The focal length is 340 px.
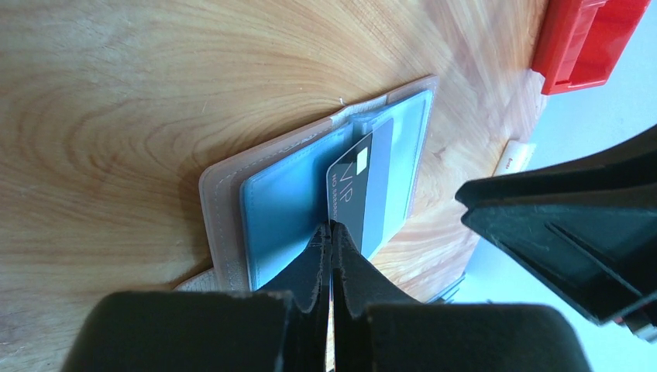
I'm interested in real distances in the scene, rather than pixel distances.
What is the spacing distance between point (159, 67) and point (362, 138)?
0.09m

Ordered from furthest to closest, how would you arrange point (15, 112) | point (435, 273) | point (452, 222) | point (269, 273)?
point (435, 273)
point (452, 222)
point (269, 273)
point (15, 112)

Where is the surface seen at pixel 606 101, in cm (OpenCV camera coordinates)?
(53.3, -17.2, 65.0)

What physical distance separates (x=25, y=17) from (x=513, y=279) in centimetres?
82.4

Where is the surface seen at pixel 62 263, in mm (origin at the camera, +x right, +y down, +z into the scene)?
(-66, 18, 80)

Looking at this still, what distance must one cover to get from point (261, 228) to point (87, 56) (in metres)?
0.07

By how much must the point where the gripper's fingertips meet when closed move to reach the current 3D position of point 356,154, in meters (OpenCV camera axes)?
(0.011, -0.032, -0.007)

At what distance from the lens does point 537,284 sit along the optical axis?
2.266ft

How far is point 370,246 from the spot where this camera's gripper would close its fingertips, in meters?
0.05

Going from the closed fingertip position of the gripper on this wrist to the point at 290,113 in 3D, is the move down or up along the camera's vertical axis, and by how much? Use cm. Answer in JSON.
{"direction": "up", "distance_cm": 4.5}

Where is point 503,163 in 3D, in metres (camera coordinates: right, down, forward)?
(0.254, -0.040, 0.503)

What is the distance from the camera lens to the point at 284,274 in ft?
0.29

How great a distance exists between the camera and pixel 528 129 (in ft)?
1.99

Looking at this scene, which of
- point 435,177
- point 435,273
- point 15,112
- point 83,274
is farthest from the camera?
point 435,273

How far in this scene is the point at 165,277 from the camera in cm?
10.6

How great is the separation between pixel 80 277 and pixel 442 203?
1.025 feet

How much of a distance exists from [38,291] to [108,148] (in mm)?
38

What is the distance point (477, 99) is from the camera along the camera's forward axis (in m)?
0.29

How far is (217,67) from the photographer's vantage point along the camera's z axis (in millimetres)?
91

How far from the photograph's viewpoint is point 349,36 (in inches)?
5.00

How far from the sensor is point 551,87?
38.3 cm

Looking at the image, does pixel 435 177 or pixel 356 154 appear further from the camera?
pixel 435 177

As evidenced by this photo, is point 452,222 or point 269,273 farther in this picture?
point 452,222

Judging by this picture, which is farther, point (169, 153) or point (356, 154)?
point (356, 154)

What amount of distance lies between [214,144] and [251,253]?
0.133 ft

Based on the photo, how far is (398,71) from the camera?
0.17 m

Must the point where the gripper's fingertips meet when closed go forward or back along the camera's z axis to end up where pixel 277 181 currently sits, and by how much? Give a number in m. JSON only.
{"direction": "back", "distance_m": 0.033}
